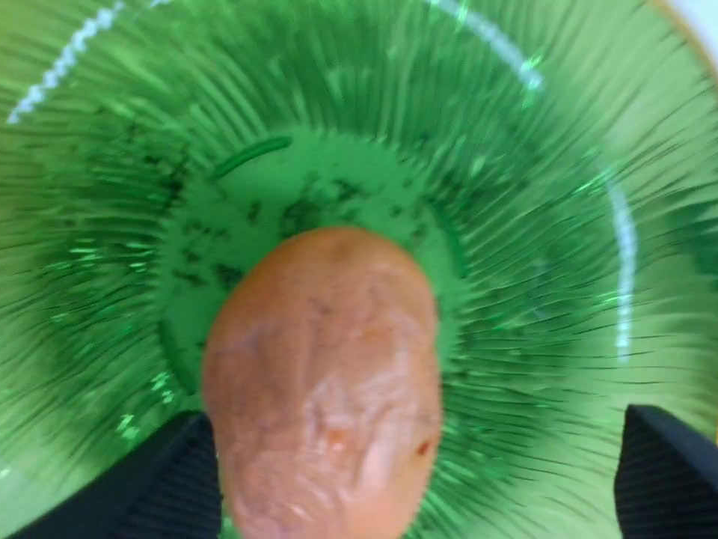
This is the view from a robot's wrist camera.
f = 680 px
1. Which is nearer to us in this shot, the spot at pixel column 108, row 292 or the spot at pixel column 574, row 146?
the spot at pixel column 574, row 146
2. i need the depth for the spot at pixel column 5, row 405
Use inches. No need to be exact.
roughly 9 in
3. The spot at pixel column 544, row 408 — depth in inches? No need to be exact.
roughly 9 in
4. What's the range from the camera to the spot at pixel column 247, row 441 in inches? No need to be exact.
roughly 6 in
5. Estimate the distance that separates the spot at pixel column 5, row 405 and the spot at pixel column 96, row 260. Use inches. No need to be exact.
roughly 2 in
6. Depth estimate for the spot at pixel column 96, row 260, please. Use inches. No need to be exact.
roughly 9 in
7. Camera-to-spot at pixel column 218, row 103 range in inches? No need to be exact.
roughly 9 in
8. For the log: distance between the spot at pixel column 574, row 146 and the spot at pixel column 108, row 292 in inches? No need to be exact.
roughly 6 in
